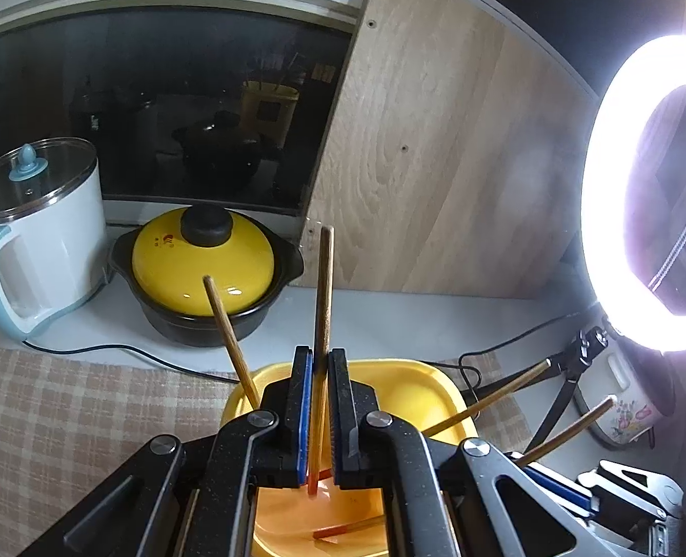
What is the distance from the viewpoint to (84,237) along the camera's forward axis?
23.8 cm

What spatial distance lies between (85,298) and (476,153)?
1.643ft

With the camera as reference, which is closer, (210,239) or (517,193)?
(210,239)

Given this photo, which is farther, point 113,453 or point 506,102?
point 506,102

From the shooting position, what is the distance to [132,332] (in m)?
0.28

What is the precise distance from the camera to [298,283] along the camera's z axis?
1.355 ft

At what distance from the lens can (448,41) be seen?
10.19 inches

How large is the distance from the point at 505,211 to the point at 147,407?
521 millimetres

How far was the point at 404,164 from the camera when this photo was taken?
34.5cm

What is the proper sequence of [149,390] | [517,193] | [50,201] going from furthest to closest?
[517,193] → [149,390] → [50,201]

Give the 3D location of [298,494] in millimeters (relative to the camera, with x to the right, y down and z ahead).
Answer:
(-35, 187, 226)

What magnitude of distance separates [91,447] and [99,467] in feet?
0.07

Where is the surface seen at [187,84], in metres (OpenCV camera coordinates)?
(-0.188, -0.243, 0.305)

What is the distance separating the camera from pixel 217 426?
9.76 inches

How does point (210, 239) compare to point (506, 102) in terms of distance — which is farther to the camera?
point (506, 102)

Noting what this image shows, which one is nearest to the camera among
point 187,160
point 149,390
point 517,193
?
point 149,390

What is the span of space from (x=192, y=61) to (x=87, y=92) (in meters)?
0.15

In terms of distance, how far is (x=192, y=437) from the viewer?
0.23 meters

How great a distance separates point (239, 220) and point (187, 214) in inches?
2.58

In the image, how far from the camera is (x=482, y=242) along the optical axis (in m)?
0.46

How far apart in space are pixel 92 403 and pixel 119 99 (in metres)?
0.36

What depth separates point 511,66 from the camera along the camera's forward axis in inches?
11.31

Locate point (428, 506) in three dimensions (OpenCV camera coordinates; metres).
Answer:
(0.018, 0.045, 0.049)
